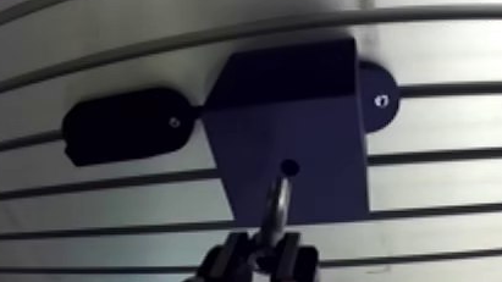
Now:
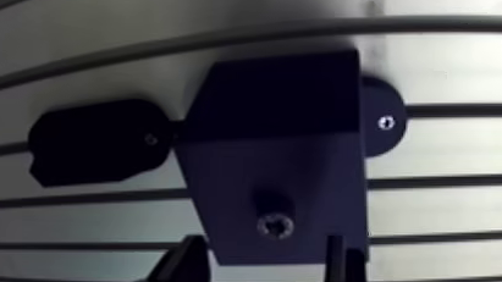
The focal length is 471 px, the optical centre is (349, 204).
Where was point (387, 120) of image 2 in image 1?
[383, 98]
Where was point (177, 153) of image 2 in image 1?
[204, 122]
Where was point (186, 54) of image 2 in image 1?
[207, 46]
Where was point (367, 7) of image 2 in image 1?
[360, 1]
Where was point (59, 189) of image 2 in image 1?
[91, 171]
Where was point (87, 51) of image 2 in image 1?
[119, 45]
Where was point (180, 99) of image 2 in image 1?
[201, 87]
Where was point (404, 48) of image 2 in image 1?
[394, 35]
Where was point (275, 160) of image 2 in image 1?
[286, 124]
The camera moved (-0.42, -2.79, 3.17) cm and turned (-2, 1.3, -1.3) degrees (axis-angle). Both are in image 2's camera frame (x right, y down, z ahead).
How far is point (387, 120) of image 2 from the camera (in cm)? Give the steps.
In image 1: (383, 98)
Lens distortion: small
With the camera's turn undone = (383, 98) rotated by (2, -1.3, 1.3) degrees = (375, 81)
Parallax in y = 81 - 120 = -39 px
Pixels from centre = 81 - 204 = -123 px
Depth = (focal length · move down - pixels from centre · move ahead) / parallax = (471 · (-2.79) - (-123) · 3.17) / (-39) = (-1314.09 - (-389.91)) / (-39) = -924.18 / (-39) = 23.7 cm
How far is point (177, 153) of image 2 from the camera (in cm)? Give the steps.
In image 1: (204, 122)
Lens distortion: too large to triangulate
Depth by eye ≈ 17.6 cm
